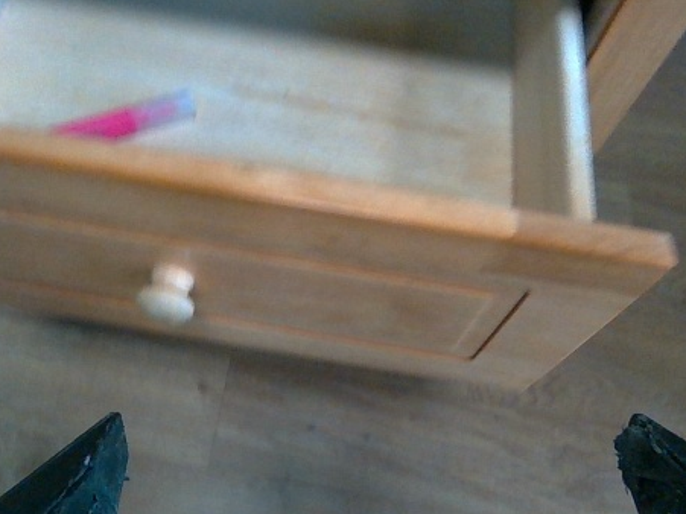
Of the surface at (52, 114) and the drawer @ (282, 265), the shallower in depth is the drawer @ (282, 265).
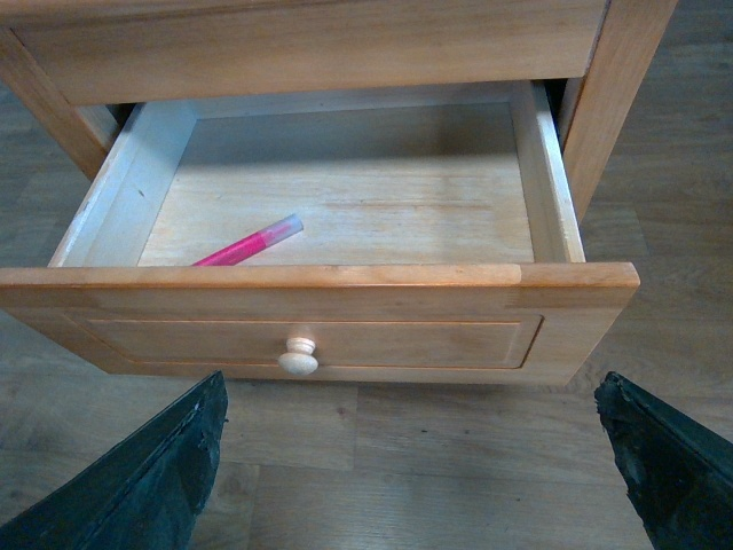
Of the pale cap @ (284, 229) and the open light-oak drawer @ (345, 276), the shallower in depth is the open light-oak drawer.
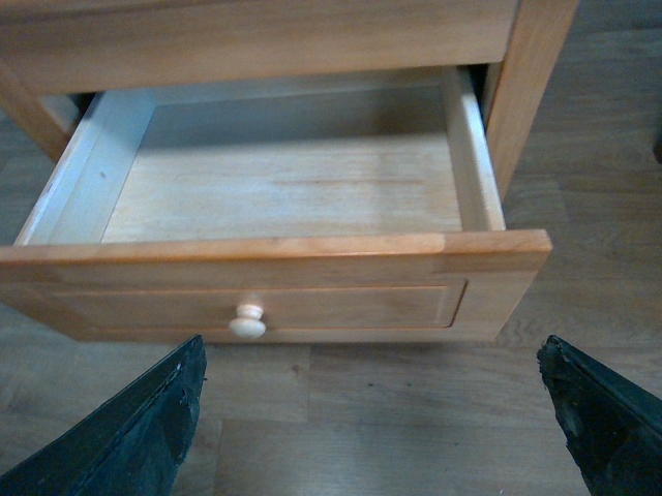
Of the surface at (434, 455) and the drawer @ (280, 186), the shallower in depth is the drawer @ (280, 186).
